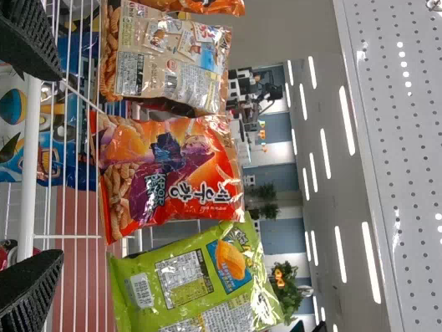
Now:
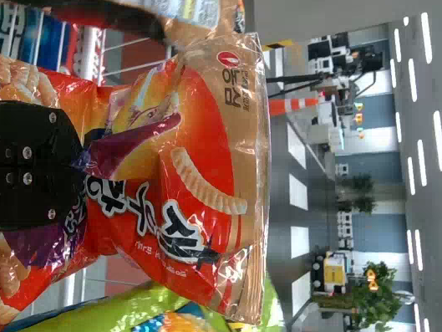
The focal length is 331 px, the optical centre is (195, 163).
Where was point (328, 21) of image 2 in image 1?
[241, 59]
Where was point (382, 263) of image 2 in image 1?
[286, 263]
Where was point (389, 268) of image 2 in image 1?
[292, 266]
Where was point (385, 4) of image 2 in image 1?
[282, 51]
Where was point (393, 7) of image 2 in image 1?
[288, 53]
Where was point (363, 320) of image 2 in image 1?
hidden
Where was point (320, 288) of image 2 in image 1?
hidden
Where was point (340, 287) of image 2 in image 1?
hidden
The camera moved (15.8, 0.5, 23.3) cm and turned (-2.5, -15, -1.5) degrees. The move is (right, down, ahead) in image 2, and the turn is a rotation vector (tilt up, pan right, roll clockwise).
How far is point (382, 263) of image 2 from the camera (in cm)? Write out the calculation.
In image 1: (286, 263)
Lens distortion: small
Corrected for the turn = (286, 263) rotated by (2.5, 15, 1.5) degrees = (384, 262)
Disparity in x = 384 - 382 = 2 px, too small to triangulate
Depth by eye ≈ 582.3 cm
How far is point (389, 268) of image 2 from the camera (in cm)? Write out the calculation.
In image 1: (292, 266)
Lens distortion: small
Corrected for the turn = (292, 266) rotated by (2.5, 15, 1.5) degrees = (391, 266)
Disparity in x = 391 - 389 = 2 px, too small to triangulate
Depth by eye ≈ 574.5 cm
